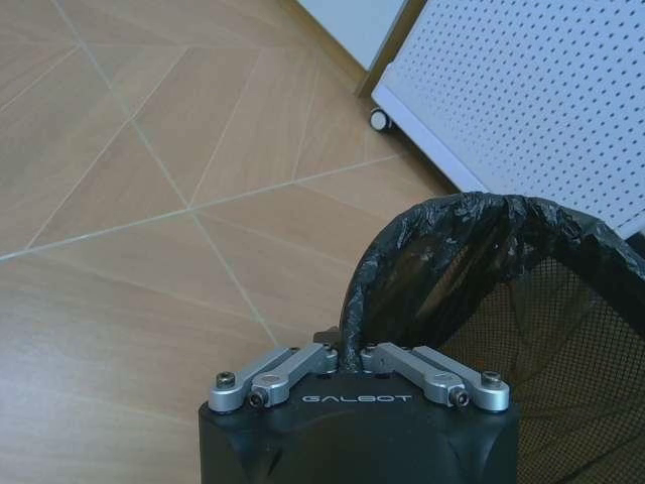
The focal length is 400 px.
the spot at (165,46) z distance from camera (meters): 0.808
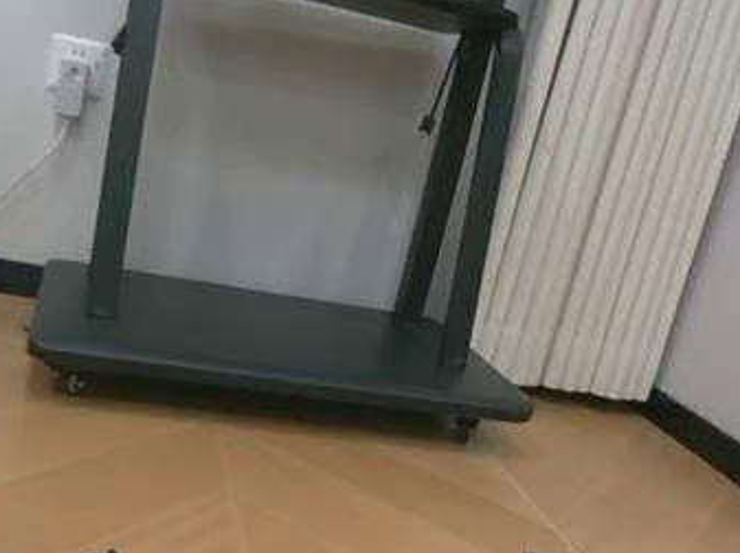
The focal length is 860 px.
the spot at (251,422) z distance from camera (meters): 1.151
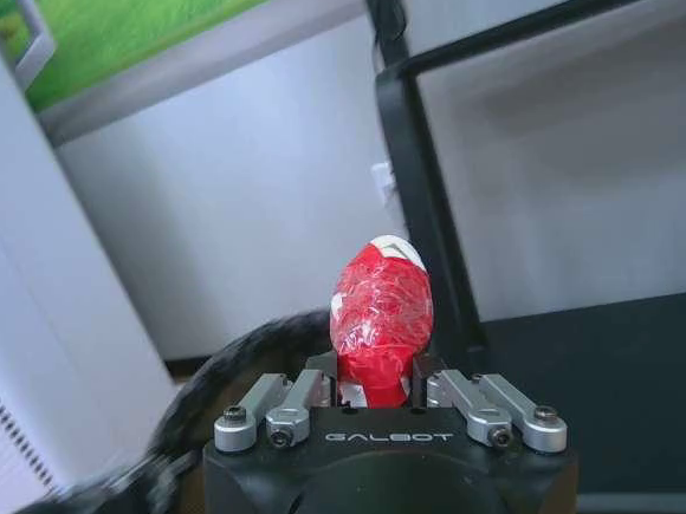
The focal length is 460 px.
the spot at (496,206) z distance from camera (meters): 0.870
